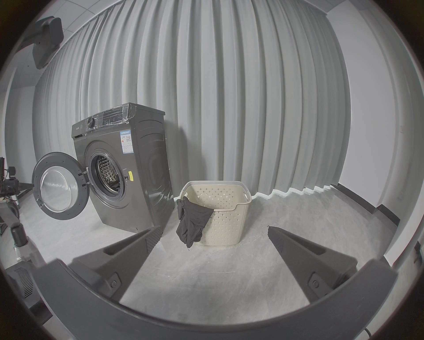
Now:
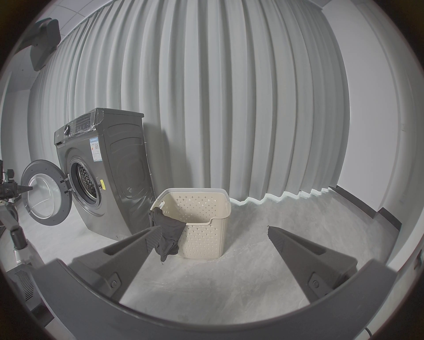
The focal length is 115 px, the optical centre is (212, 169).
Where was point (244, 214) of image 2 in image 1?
[255, 207]
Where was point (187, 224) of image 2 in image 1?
[215, 210]
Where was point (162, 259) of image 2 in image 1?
[188, 246]
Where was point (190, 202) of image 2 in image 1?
[209, 193]
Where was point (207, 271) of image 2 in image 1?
[227, 256]
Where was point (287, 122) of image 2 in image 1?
[293, 123]
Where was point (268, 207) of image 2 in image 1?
[276, 201]
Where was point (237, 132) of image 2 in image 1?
[250, 132]
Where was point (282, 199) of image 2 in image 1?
[288, 194]
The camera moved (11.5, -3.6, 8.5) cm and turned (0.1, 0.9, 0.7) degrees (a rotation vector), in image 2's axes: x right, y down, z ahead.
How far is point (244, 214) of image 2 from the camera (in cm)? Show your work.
Same point in image 1: (255, 207)
Lens distortion: small
With the camera's turn undone = (255, 207) rotated by (-0.1, -0.9, -0.7) degrees = (253, 206)
Shift in x = 253 − 244 = 9 px, too small to triangulate
Depth ≈ 96.0 cm
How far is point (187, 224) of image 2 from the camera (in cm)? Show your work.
Same point in image 1: (215, 210)
Lens distortion: too large to triangulate
Depth ≈ 46.2 cm
